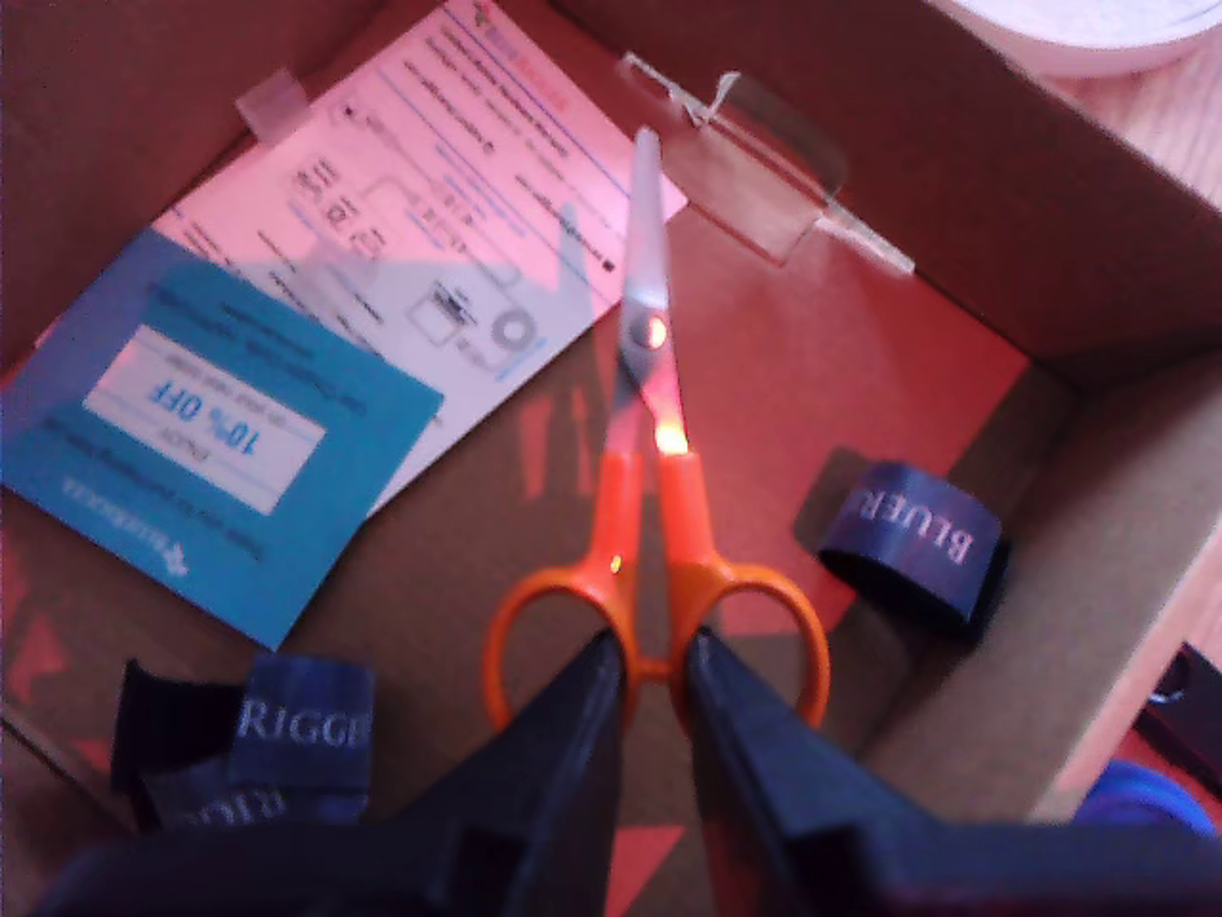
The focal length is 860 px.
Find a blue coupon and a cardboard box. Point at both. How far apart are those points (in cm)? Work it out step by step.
Blue coupon: at (214, 438), depth ≈ 18.3 cm
Cardboard box: at (1041, 371), depth ≈ 19.9 cm
Gap across the image ≈ 18.2 cm
Depth gap = 19.9 − 18.3 = 1.6 cm
Total distance = √(gap across the image² + depth gap²) = √(18.2² + 1.6²) = 18.3 cm
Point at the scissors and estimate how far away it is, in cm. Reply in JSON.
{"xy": [701, 577], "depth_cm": 12.3}
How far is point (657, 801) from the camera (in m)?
0.178
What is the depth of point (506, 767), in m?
0.090
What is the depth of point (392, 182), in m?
0.198
